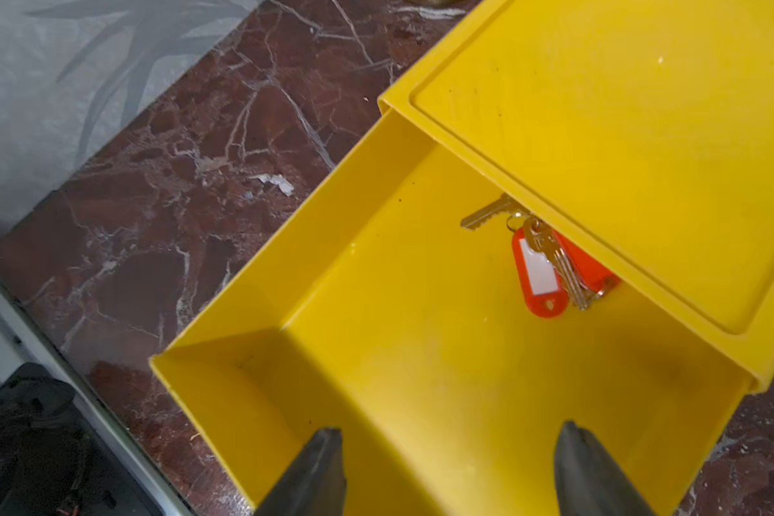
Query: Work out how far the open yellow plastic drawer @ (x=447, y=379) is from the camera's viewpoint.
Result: Approx. 8.8 inches.
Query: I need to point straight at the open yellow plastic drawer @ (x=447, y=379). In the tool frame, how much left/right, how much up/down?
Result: Left: 0.1 inches, then down: 3.5 inches.
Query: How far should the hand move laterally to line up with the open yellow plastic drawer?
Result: Left: 0.1 inches.
